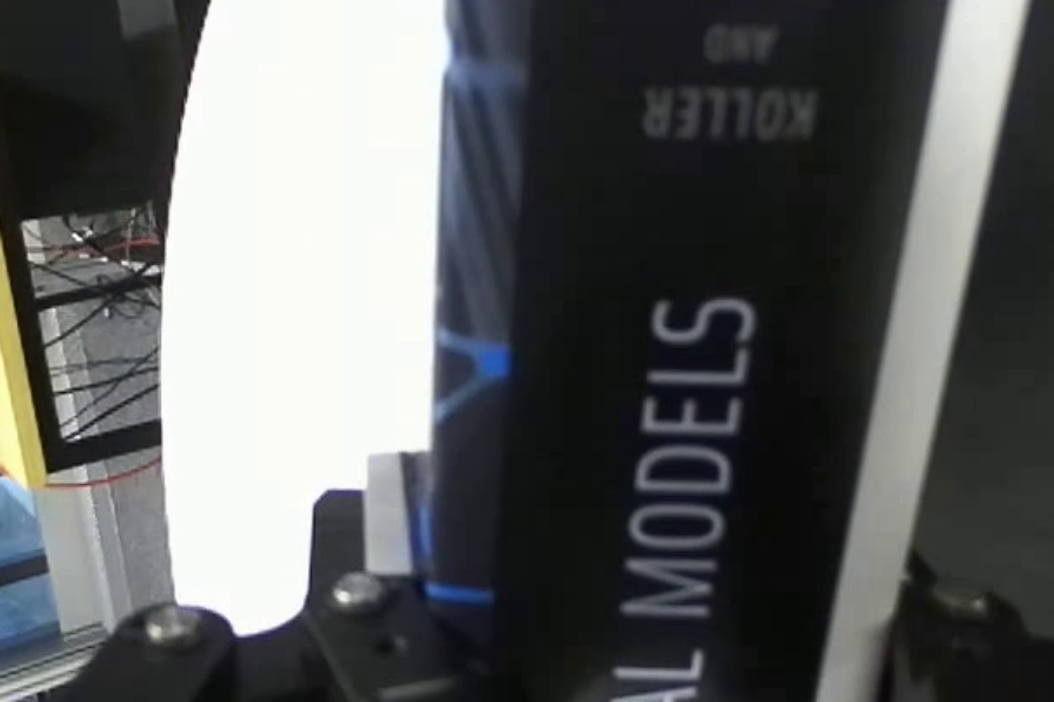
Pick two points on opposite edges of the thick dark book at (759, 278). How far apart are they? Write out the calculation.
True size ≈ 4.6 cm
Endpoints: (440, 265), (959, 287)
Size in pixels = √((959 − 440)² + (287 − 265)²) = 519 px
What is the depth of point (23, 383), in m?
1.273
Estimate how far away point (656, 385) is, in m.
0.110
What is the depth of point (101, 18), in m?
1.639
